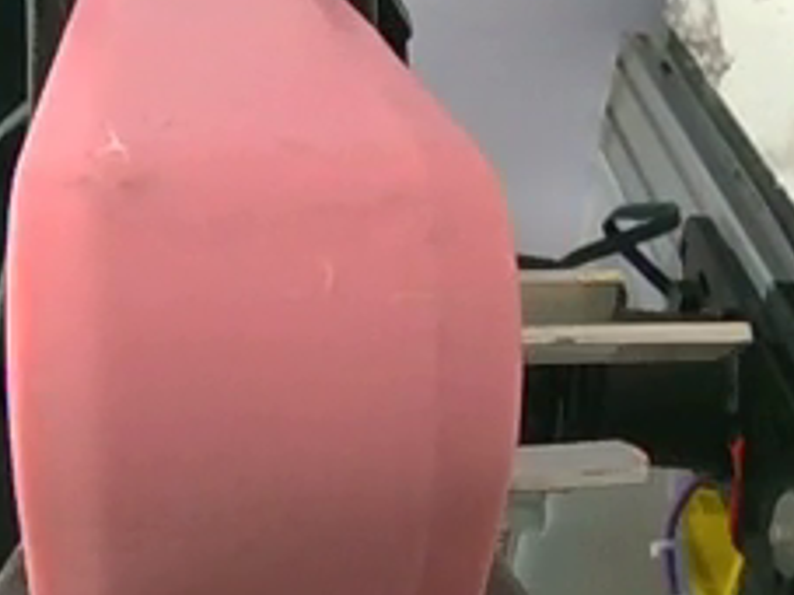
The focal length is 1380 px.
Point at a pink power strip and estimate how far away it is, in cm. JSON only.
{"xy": [257, 250], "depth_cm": 8.3}
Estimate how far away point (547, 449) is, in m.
0.513
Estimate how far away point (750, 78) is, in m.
0.567
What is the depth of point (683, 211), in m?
0.639
